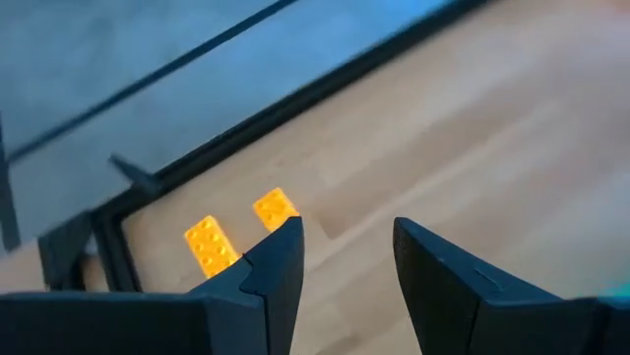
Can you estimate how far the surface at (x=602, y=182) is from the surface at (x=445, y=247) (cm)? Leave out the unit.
32.7

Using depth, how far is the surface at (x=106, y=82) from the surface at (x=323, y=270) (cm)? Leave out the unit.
177.1

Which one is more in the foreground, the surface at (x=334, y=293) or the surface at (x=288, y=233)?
surface at (x=288, y=233)

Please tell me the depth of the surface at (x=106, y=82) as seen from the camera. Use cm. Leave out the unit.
159.1

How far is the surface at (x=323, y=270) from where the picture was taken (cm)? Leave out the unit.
30.6

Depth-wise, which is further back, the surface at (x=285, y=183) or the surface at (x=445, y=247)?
surface at (x=285, y=183)

